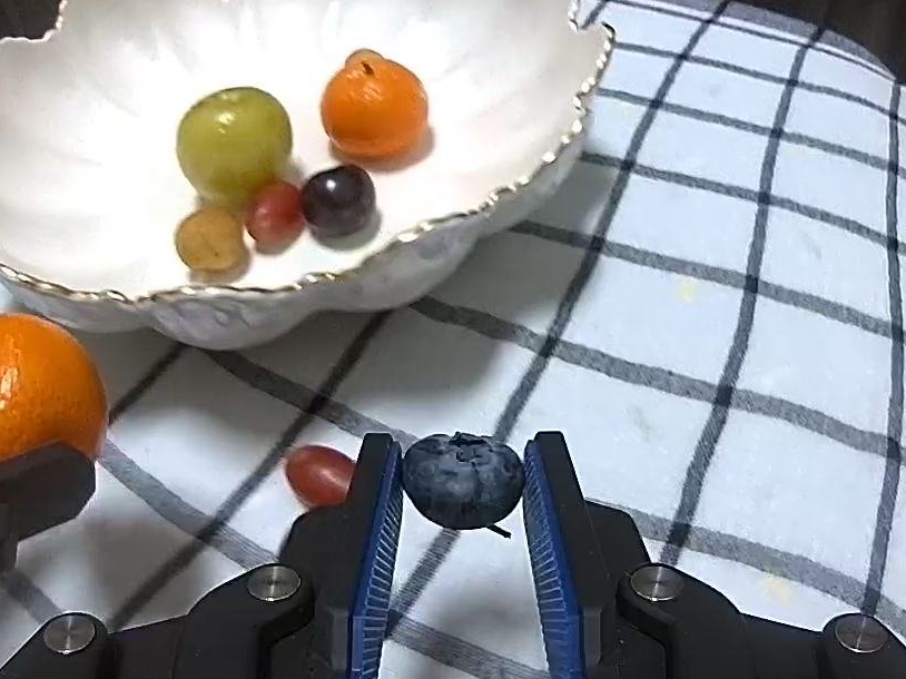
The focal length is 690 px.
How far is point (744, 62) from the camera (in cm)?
34.7
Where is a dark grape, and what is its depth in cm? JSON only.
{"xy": [338, 200], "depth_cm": 24.3}
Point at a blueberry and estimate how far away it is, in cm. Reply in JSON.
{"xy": [462, 478], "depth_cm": 10.9}
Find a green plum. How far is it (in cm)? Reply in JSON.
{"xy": [230, 144], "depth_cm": 24.2}
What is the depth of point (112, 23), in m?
0.32
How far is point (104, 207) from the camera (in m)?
0.27
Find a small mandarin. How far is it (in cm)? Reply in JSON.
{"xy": [374, 108], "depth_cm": 26.7}
